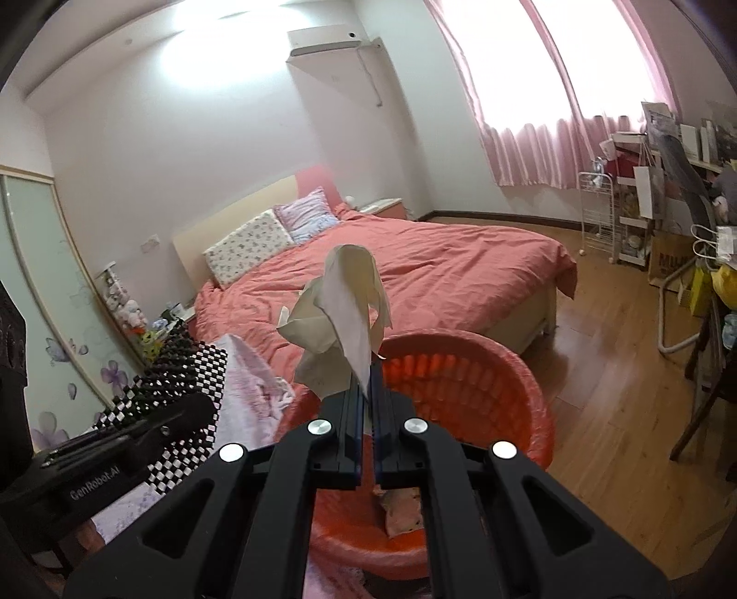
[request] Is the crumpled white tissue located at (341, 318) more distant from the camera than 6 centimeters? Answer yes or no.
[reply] yes
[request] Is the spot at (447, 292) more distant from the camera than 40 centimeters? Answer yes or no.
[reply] yes
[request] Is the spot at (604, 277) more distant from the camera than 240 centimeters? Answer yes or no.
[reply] no
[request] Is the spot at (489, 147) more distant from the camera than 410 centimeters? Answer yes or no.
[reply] no
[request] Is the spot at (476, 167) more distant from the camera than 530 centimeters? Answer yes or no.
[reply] no
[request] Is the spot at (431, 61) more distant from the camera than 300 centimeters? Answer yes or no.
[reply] no
